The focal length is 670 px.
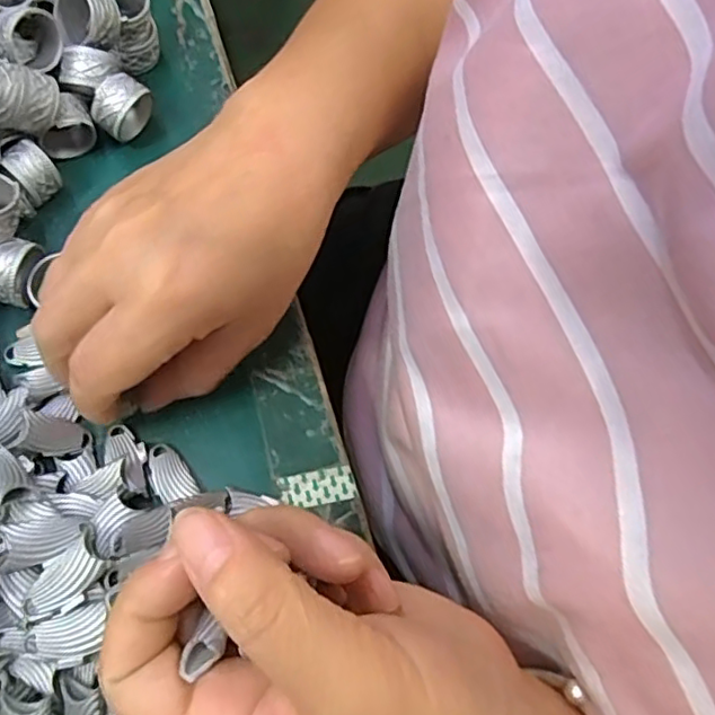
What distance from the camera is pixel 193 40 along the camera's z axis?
1.069ft

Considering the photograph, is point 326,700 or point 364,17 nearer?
point 326,700

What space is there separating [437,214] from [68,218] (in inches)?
6.71

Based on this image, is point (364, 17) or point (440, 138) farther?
point (364, 17)

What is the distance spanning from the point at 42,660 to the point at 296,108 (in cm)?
20.0

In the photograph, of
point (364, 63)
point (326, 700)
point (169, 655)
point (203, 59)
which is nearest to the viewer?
point (326, 700)

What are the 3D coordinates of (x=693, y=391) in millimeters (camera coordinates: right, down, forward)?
(83, 8, 190)

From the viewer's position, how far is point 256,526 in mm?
187

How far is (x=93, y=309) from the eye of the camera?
0.680 feet

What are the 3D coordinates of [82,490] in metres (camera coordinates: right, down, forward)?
(-0.102, 0.049, 0.236)

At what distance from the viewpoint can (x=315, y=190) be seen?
228mm

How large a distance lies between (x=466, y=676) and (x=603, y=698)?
0.145 ft

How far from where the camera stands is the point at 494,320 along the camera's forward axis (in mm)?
223

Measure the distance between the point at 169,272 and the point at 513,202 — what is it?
0.350ft

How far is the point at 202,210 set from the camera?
0.683ft

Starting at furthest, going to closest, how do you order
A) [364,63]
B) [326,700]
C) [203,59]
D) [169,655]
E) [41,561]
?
[203,59] > [364,63] > [41,561] > [169,655] > [326,700]

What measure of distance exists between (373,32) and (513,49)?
81mm

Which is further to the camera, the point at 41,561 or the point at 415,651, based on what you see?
the point at 41,561

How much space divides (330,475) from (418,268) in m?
0.085

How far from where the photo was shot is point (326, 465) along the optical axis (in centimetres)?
26.3

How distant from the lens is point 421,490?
0.876 feet

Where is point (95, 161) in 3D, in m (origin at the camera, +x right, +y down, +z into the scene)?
(-0.126, -0.094, 0.299)

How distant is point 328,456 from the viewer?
10.39 inches
